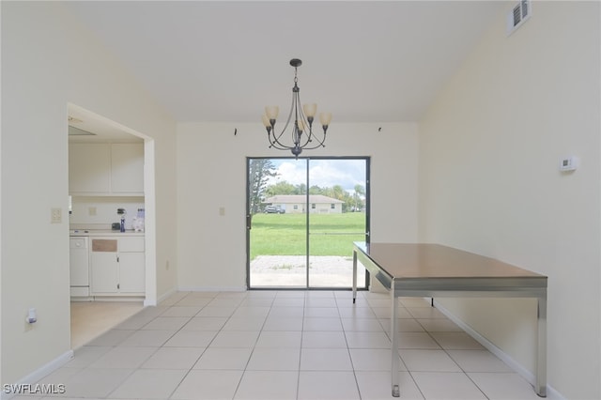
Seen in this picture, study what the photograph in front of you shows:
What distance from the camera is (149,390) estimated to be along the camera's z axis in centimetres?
192

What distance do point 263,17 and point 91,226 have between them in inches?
145

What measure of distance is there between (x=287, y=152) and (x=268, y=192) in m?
0.67

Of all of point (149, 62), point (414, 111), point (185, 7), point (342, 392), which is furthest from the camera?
point (414, 111)

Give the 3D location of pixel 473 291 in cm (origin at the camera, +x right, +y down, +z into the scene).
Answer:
(112, 59, 182)

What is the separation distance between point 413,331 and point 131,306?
332 cm

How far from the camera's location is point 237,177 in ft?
13.6

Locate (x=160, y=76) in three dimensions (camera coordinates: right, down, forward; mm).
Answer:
(-1565, -1377, 3139)

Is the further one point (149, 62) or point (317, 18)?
point (149, 62)

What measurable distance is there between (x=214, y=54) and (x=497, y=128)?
2.71 meters

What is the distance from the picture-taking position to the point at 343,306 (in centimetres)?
353

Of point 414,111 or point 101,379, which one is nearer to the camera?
point 101,379

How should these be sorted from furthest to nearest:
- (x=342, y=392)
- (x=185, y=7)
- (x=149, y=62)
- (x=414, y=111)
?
(x=414, y=111) > (x=149, y=62) > (x=185, y=7) > (x=342, y=392)

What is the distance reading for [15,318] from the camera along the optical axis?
184 cm

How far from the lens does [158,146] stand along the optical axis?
3641 mm

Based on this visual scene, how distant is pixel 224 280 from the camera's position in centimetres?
418

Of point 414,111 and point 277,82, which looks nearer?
point 277,82

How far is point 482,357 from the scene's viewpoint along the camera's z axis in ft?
7.70

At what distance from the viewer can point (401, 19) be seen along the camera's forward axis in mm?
2438

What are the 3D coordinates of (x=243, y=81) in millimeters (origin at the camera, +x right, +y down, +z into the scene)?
(-652, -1364, 3232)

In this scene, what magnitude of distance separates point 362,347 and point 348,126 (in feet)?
9.55

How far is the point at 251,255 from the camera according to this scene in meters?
4.29

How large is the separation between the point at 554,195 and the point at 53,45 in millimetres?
3685
